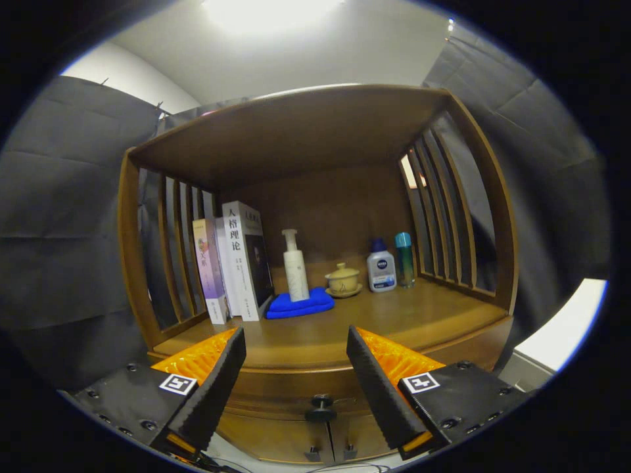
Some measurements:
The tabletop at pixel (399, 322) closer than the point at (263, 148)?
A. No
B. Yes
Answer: B
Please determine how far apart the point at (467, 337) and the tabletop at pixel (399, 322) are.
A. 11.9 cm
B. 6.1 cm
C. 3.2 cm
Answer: A
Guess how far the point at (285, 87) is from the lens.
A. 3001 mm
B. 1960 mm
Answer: B
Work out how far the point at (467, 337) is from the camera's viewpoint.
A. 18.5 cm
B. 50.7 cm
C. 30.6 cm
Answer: A
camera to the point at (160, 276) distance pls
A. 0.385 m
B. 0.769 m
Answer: B
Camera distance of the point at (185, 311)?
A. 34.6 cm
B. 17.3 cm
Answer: A
